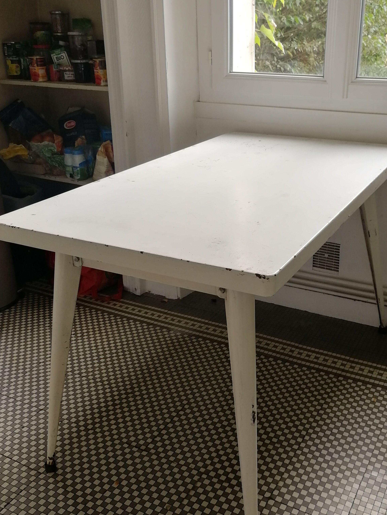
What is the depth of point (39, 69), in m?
2.42
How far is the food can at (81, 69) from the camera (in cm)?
238.1
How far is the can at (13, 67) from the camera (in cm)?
255.0
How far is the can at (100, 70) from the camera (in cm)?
228.0
